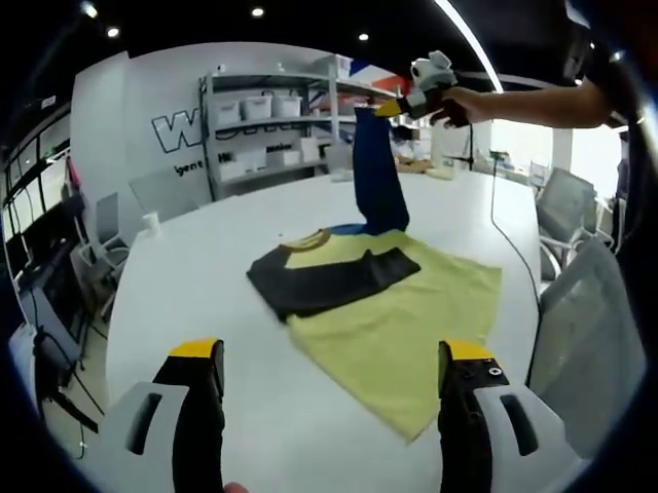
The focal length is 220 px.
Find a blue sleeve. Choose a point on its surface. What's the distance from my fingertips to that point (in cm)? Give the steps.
Where the fingertips would meet: pixel (328, 330), depth ~ 12.4 cm
Blue sleeve: pixel (378, 185), depth ~ 43.3 cm
Ahead = object depth - fingertip depth = 43.3 - 12.4 = 30.9 cm
Right of the fingertips ~ 9.7 cm
Down from the fingertips ~ -17.6 cm
Distance = sqrt(ahead**2 + right**2 + down**2) = sqrt(30.9**2 + 9.7**2 + (-17.6)**2) = 36.9 cm
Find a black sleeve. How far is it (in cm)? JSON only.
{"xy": [329, 279], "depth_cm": 37.5}
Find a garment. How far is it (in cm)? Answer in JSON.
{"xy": [400, 317], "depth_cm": 28.9}
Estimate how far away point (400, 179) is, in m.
1.142
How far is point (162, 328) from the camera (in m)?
0.266
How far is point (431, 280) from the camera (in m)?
0.357
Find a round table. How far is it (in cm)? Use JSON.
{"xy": [206, 266], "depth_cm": 43.5}
